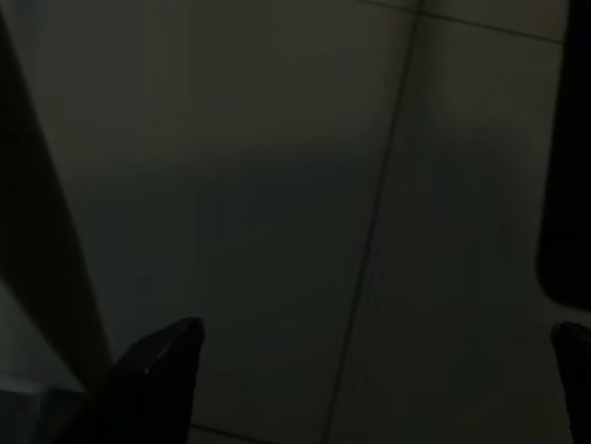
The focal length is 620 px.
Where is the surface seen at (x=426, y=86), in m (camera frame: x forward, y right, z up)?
(0.810, 0.172, 0.177)

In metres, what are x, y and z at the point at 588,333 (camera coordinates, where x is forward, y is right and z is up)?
(0.098, 0.049, -0.018)

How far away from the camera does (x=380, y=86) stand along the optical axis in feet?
2.66

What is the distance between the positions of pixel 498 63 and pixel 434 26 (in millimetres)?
100

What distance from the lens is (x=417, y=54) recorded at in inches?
32.53

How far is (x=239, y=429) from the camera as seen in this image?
0.66 metres

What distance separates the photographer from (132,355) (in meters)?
0.10

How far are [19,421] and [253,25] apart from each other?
0.56 metres

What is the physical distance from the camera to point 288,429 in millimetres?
656

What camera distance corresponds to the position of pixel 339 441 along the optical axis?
0.65 m

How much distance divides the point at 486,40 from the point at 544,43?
7.9 centimetres

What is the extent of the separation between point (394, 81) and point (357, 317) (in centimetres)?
32.0

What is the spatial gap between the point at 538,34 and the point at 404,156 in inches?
10.40

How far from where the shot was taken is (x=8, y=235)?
0.28 metres

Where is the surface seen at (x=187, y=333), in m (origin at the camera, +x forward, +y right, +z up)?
(0.105, -0.018, -0.019)

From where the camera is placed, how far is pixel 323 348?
68.7 centimetres

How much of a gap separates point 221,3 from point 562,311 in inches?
23.53

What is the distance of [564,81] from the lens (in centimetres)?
80.0
